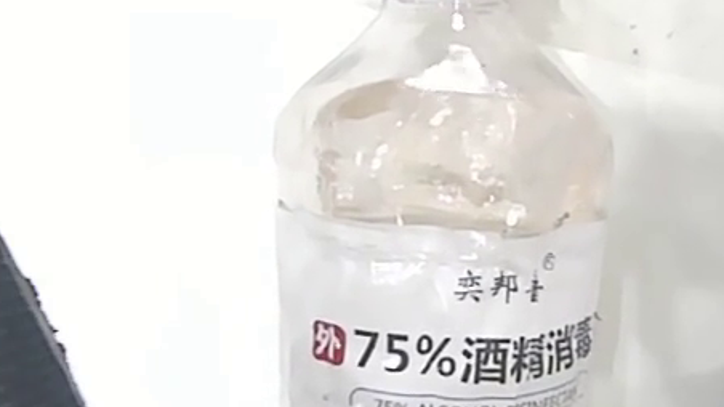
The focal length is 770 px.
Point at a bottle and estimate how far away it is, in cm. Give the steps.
Position in the image: (441, 161)
Edge pixels: (280, 301), (596, 302)
Size in pixels = √((596 - 280)² + (302 - 301)²) = 316 px
Actual size ≈ 5.8 cm
Depth = focal length · actual size / size in pixels = 770 · 5.8 / 316 = 14.1 cm
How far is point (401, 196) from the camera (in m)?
0.130
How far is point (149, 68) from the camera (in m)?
0.198
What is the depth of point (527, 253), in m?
0.129
